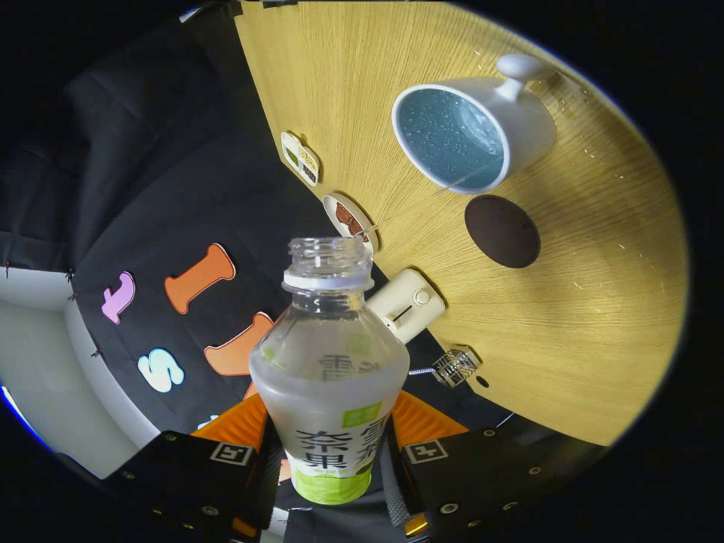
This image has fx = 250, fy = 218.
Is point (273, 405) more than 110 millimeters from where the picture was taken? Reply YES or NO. NO
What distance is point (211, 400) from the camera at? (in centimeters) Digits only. 66.1
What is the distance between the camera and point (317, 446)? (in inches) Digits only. 3.2
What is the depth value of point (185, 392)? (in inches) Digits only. 25.8
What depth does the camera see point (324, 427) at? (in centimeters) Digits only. 7.5
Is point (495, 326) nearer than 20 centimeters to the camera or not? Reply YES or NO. NO
